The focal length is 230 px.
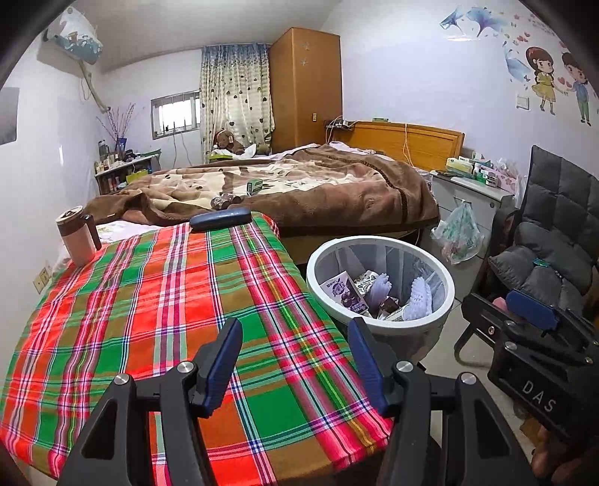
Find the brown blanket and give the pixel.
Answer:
(337, 179)

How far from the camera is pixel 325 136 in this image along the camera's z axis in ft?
6.812

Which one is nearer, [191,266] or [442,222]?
[191,266]

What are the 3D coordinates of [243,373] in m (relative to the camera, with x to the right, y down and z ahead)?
(-0.051, 0.107, 0.200)

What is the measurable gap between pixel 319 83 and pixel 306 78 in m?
0.146

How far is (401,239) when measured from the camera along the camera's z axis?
100.4 cm

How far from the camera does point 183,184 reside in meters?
1.045

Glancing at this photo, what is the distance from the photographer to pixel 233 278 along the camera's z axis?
1.084ft

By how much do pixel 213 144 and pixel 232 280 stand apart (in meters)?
2.589

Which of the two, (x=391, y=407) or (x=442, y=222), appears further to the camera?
(x=442, y=222)

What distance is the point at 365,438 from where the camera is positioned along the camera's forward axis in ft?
0.447

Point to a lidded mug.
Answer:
(76, 239)

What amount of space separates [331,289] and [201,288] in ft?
0.639

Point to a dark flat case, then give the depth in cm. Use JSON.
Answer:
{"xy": [220, 219], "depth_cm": 49.2}

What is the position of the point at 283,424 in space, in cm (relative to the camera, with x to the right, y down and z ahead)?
(-1.1, 13.4, 15.4)

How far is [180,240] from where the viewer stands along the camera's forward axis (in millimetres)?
454

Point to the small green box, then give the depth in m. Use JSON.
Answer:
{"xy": [255, 185], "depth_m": 0.950}

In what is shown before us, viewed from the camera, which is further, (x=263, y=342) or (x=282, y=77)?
(x=282, y=77)

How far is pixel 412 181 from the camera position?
99.0cm

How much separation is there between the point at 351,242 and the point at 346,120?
1.978 meters

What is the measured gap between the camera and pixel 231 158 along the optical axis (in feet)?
7.305
